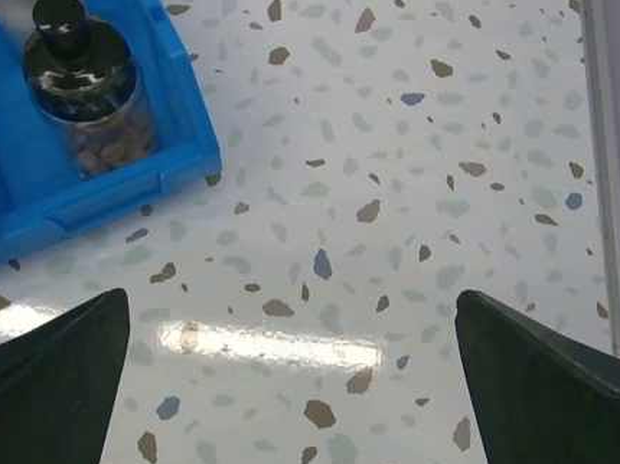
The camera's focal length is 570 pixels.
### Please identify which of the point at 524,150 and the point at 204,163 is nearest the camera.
The point at 204,163.

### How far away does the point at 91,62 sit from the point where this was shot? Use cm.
29.5 centimeters.

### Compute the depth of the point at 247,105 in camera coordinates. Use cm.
43.2 centimeters.

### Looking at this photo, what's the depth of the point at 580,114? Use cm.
46.0 centimeters.

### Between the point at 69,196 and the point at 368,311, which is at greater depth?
The point at 368,311.

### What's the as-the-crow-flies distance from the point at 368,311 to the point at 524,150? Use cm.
18.1 centimeters.

